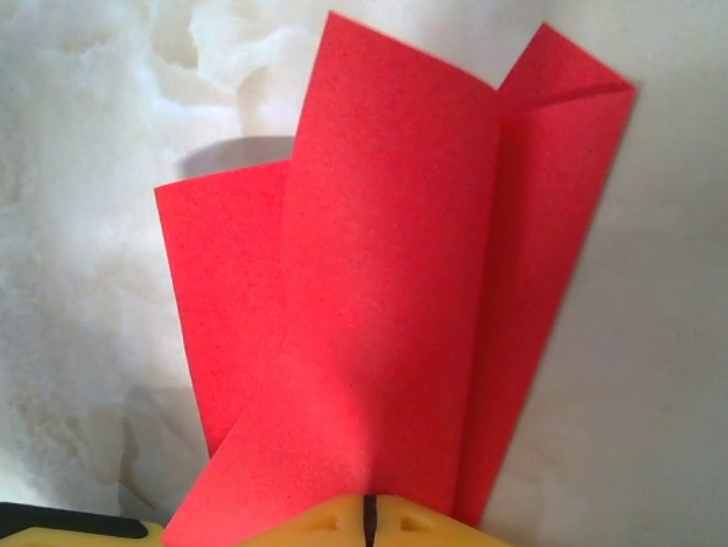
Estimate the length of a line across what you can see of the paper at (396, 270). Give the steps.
True size ≈ 6.8 cm
Endpoints: (392, 40), (401, 495)
Size in the image = √((401 - 392)² + (495 - 40)²) = 455 px
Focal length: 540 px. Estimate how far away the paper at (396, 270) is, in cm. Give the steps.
Depth = focal length · true size / size in the image = 540 · 6.8 / 455 = 8.1 cm
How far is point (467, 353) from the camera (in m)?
0.076
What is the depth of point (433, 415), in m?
0.081
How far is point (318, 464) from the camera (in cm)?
9.6
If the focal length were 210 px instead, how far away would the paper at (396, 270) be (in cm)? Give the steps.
Depth = focal length · true size / size in the image = 210 · 6.8 / 455 = 3.1 cm
